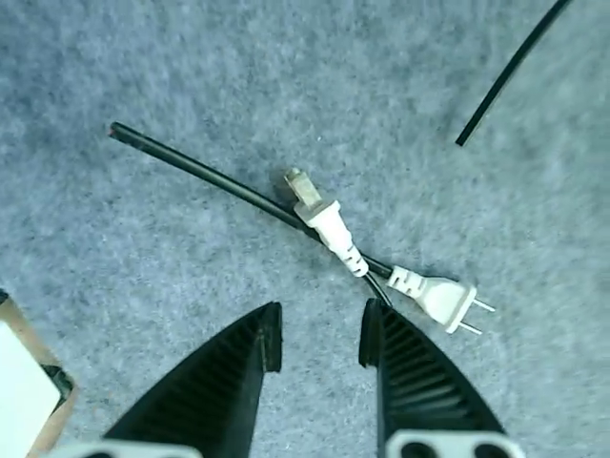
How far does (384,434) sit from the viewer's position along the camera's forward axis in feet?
0.26

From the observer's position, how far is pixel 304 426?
0.23 m

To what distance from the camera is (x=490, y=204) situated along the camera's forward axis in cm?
19.8

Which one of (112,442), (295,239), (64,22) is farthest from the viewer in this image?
(295,239)

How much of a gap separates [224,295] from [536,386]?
185 millimetres

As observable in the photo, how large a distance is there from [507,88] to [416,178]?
0.169ft

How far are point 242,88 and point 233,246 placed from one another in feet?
0.22

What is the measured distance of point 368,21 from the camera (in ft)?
0.53

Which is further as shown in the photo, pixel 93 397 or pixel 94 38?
pixel 93 397

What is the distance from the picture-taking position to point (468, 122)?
17.9 cm

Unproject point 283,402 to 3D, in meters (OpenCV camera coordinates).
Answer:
(-0.017, 0.089, 0.223)

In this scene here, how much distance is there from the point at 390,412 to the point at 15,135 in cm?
16.0

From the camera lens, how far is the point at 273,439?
0.758 ft

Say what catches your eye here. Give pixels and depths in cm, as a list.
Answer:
- small plug [433, 301]: 20.1 cm
- two-prong plug [313, 203]: 17.3 cm

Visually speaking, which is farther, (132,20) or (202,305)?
(202,305)

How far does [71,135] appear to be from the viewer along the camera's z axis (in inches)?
6.31

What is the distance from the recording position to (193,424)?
0.08 metres

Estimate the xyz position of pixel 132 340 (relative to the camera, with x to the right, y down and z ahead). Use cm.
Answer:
(-8.3, 5.0, 19.5)
